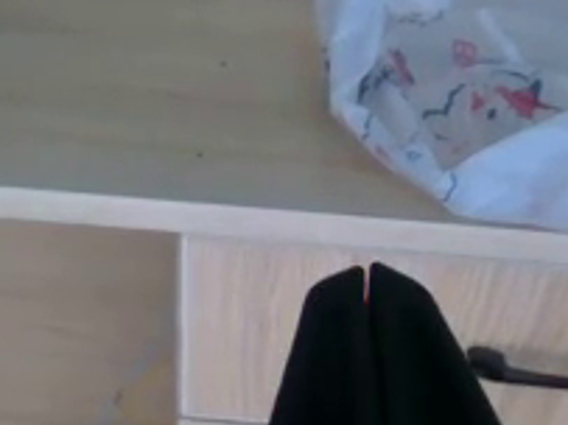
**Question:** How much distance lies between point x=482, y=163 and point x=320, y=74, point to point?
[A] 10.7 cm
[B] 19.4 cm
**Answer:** B

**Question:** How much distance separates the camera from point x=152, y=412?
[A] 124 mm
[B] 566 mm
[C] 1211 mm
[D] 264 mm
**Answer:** C

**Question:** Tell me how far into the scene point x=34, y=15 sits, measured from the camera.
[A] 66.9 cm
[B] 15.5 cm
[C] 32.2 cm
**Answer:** A

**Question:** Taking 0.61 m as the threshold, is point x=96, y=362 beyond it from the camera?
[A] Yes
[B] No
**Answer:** A

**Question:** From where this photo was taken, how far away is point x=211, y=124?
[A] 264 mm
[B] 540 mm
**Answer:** B

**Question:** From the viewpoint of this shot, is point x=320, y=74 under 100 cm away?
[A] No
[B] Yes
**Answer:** B

